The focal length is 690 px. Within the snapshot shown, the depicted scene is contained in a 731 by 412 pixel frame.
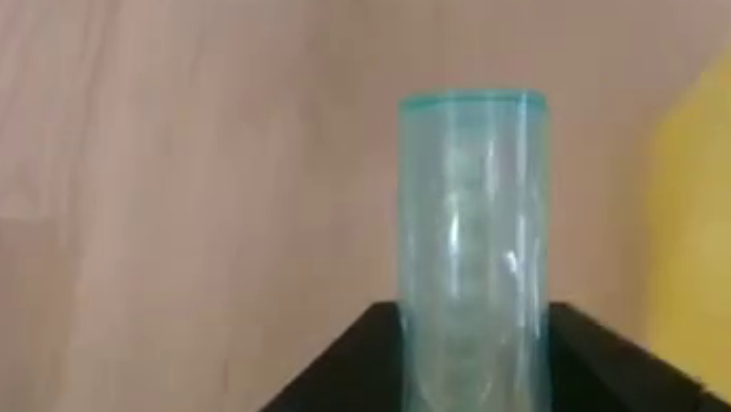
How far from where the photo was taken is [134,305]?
6.23 inches

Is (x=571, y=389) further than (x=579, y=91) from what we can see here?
No

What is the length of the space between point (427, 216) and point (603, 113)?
107mm

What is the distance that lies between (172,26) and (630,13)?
12.1 cm

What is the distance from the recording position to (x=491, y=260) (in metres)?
0.091

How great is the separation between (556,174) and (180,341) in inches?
4.01

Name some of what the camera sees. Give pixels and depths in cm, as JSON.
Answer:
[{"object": "tabletop", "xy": [102, 106], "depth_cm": 16.5}, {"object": "teal vial", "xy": [467, 307], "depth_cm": 9.0}]

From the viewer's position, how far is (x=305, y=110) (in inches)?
6.73

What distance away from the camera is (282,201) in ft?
0.546

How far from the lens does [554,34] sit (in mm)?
183

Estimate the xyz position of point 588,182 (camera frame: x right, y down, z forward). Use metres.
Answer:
(0.059, -0.006, 0.178)

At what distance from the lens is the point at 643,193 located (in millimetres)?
179

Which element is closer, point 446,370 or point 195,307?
point 446,370

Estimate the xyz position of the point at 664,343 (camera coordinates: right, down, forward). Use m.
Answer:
(0.078, 0.036, 0.173)

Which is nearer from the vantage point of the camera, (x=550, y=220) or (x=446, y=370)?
(x=446, y=370)

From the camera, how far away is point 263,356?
0.525ft

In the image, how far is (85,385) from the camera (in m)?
0.154
